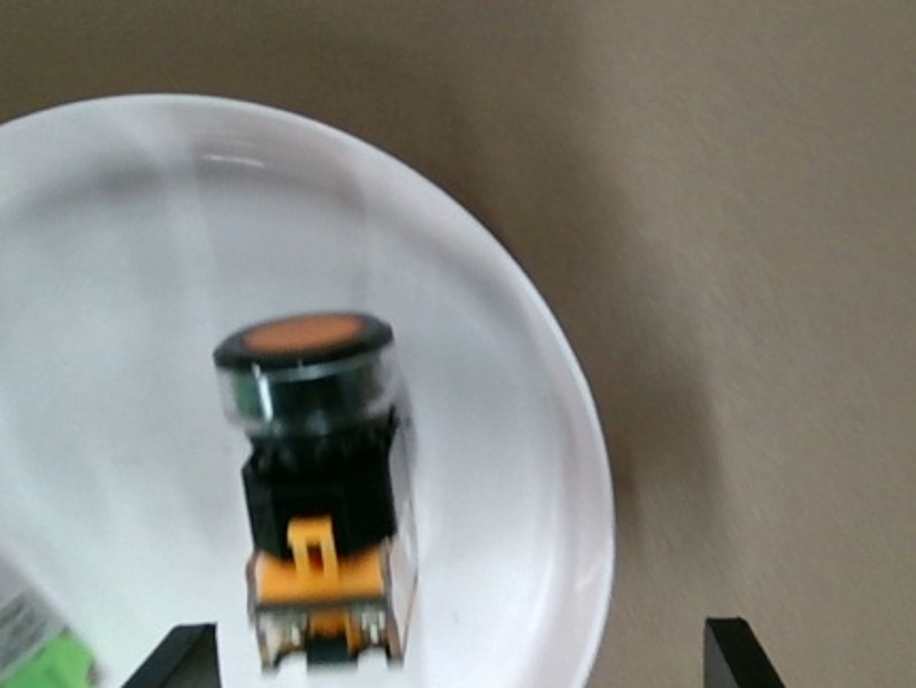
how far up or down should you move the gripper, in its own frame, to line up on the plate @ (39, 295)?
Move 6.6 centimetres up.
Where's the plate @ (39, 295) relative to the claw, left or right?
I'm going with left.
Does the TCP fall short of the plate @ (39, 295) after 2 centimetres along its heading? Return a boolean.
true
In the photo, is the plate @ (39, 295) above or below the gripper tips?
The plate @ (39, 295) appears above the gripper tips in the photo.
